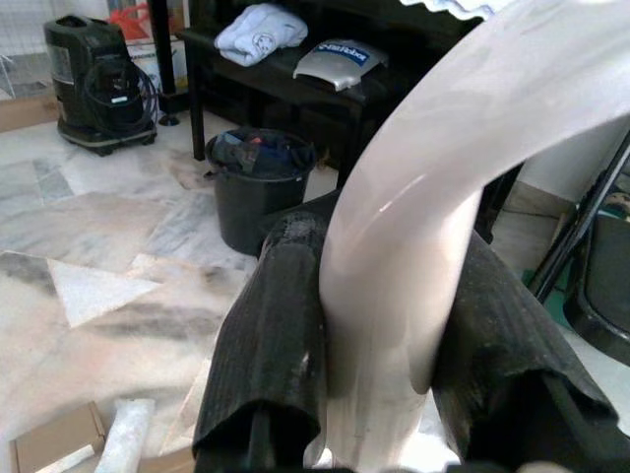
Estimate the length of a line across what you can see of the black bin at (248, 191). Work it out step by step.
Physical span ≈ 23.7 cm
Edges: (216, 198), (308, 180)
Span in the image = √((308 - 216)² + (198 - 180)²) = 94 px
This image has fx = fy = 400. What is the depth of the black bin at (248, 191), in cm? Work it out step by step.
Depth = focal length · physical span / span in the image = 400 · 23.7 / 94 = 100.9 cm
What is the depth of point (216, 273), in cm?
101.1
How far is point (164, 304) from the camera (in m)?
0.922
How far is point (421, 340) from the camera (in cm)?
6.3
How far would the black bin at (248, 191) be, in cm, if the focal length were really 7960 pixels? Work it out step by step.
Depth = focal length · physical span / span in the image = 7960 · 23.7 / 94 = 2006.9 cm
